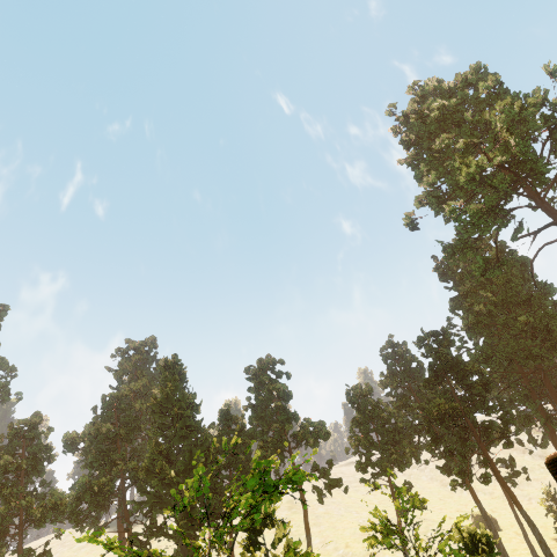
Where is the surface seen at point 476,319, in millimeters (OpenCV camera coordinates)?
(22150, 4645, 40303)

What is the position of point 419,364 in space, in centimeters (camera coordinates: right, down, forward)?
(1959, 1199, 4976)

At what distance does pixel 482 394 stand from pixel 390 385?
1718 cm

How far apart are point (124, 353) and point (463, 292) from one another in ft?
175

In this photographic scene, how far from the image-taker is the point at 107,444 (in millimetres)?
51501

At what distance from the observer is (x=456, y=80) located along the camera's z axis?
133 feet

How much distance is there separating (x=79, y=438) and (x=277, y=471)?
28.1 metres

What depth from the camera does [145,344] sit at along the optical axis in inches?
2517

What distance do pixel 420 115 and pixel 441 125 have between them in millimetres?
4122

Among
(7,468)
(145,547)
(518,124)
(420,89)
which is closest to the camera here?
(518,124)

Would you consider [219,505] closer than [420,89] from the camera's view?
Yes

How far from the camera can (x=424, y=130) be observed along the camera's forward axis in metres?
44.8

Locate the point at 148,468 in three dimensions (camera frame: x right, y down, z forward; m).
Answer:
(-14.57, 21.56, 40.91)

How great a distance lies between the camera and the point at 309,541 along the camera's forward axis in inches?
1556

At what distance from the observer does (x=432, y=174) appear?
39.3 meters

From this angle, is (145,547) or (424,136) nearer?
(145,547)

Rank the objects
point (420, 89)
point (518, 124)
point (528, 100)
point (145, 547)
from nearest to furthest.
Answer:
point (528, 100) → point (518, 124) → point (145, 547) → point (420, 89)

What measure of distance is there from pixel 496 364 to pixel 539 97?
2836cm

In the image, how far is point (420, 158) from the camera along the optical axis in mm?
44748

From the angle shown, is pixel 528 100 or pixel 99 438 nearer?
pixel 528 100

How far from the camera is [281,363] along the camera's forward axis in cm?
5206

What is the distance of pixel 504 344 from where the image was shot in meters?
40.8

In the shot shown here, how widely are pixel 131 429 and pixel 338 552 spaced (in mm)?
37158
